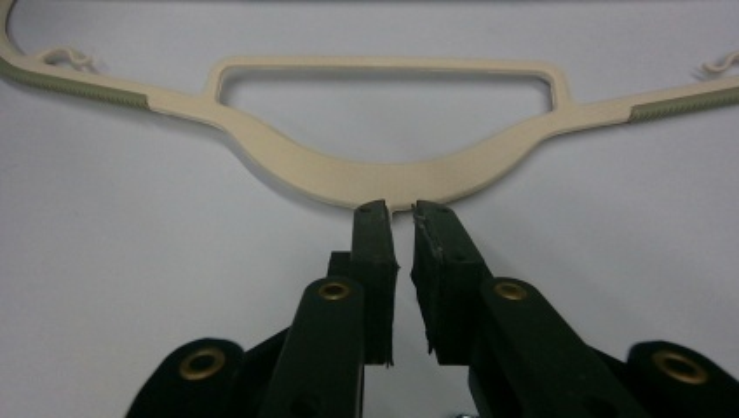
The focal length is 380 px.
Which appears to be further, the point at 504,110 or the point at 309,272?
the point at 504,110

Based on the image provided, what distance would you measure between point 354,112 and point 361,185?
37 mm

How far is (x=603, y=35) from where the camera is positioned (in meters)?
0.17

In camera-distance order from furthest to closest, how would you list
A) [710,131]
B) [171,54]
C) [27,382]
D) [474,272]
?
1. [171,54]
2. [710,131]
3. [27,382]
4. [474,272]

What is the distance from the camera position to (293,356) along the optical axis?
0.06m

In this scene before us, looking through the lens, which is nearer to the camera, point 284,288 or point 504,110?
point 284,288

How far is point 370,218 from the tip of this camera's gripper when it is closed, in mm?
19

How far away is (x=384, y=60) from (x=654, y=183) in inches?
4.77

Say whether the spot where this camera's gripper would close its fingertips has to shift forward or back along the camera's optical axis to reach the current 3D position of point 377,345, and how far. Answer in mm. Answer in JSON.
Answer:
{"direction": "back", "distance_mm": 32}

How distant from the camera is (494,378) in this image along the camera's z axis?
6.9 cm

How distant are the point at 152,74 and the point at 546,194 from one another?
7.18 inches

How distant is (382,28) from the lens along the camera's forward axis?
0.18 meters

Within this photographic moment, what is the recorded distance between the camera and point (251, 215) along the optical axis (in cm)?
14.7

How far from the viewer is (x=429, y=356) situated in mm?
125

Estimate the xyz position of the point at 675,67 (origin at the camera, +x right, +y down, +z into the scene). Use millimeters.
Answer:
(134, -63, 164)

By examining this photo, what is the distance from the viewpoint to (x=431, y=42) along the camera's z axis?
176mm

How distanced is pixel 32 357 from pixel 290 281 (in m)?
0.09

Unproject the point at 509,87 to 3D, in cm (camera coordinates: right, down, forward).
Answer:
(6.2, -5.3, 16.4)

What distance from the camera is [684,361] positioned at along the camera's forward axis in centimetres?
5.8

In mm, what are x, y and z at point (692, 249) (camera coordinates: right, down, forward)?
(116, 14, 134)

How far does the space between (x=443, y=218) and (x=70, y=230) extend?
0.481 ft

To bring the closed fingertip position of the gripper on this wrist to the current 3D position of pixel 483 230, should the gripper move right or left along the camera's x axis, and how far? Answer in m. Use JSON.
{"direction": "right", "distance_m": 0.034}

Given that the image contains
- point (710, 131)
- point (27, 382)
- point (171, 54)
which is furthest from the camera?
point (171, 54)

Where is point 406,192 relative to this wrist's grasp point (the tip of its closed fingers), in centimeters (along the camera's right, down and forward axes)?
(0.5, -1.4, 2.1)

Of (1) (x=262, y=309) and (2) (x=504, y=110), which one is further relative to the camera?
(2) (x=504, y=110)

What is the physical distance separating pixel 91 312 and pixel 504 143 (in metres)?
0.17

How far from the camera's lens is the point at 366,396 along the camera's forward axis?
0.12 m
